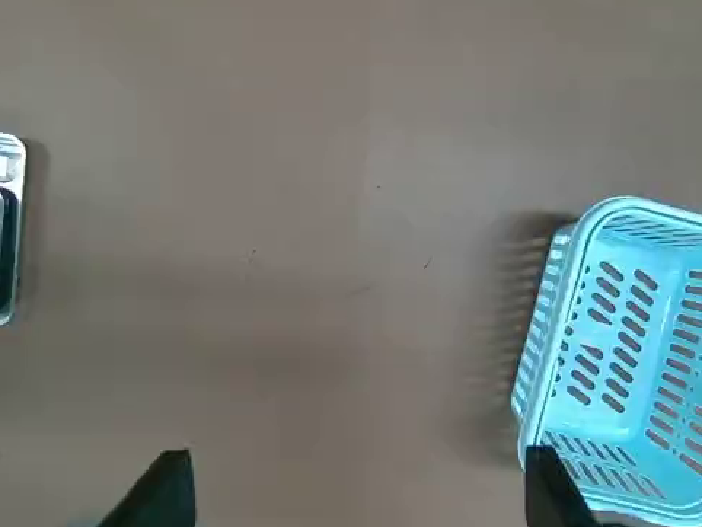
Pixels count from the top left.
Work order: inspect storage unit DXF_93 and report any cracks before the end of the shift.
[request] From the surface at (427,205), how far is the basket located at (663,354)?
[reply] About 31.3 centimetres
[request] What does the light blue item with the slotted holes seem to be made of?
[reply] It seems to be made of plastic.
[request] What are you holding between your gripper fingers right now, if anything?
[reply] Nothing at all
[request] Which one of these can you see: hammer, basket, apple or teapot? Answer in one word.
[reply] Basket
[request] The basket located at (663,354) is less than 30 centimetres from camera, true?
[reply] No
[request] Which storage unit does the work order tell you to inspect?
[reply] Storage unit DXF_93
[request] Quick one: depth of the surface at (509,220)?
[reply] About 62.1 centimetres
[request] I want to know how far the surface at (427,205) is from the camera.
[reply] About 62.4 centimetres
